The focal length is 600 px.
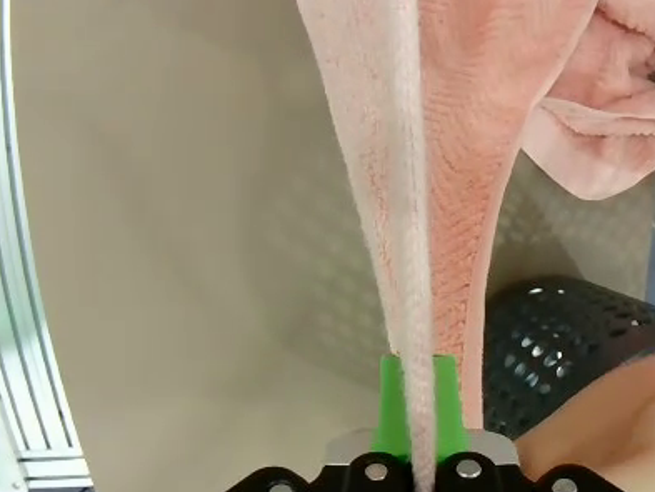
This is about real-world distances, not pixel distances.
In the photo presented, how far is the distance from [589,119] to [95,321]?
0.460 metres

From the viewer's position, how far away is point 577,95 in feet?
1.573

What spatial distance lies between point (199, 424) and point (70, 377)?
126mm

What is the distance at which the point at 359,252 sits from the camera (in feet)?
1.695

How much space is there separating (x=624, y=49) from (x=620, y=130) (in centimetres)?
7.4

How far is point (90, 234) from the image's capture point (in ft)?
1.555

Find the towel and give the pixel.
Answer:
(415,145)

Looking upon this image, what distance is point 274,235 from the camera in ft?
1.640

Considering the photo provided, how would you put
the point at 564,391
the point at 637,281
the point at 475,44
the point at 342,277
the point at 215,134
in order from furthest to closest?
the point at 637,281 → the point at 342,277 → the point at 215,134 → the point at 475,44 → the point at 564,391

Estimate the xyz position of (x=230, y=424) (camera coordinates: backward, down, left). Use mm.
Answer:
(-543, 165, 92)

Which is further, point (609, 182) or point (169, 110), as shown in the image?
point (609, 182)

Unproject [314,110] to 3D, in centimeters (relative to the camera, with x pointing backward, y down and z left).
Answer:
(-47.6, -10.8, 1.2)

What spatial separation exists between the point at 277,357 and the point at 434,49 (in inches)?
11.54

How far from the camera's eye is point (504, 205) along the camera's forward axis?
1.733ft

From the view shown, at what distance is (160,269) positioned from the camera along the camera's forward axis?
492 mm

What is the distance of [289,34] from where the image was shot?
1.495 ft

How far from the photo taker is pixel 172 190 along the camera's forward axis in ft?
1.560

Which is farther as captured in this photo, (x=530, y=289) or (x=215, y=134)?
(x=530, y=289)
